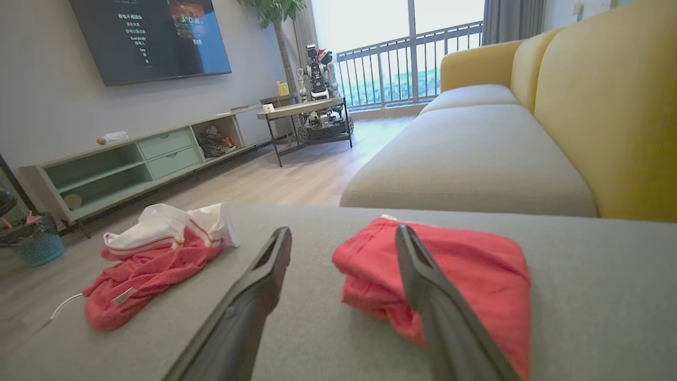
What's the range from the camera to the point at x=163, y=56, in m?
2.20
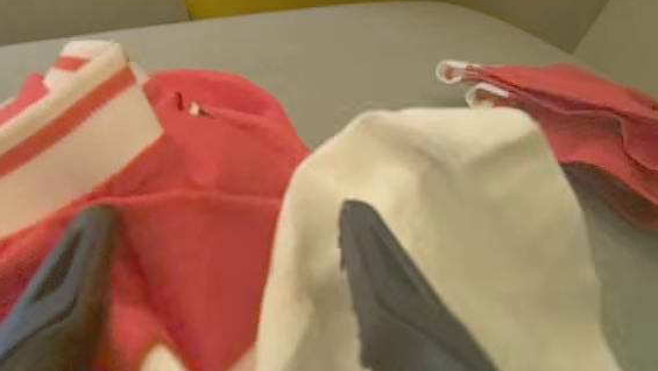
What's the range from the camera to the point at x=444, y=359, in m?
0.08
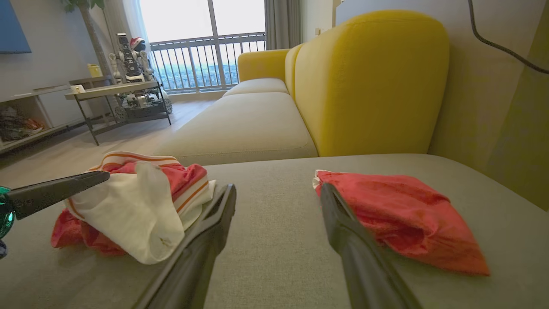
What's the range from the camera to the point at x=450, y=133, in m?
0.54
